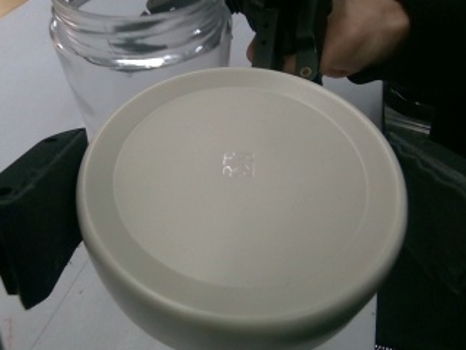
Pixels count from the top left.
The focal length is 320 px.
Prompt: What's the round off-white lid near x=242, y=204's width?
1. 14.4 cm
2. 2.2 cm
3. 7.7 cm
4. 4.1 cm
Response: 3. 7.7 cm

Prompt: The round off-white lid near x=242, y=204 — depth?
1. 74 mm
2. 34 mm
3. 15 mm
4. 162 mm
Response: 1. 74 mm

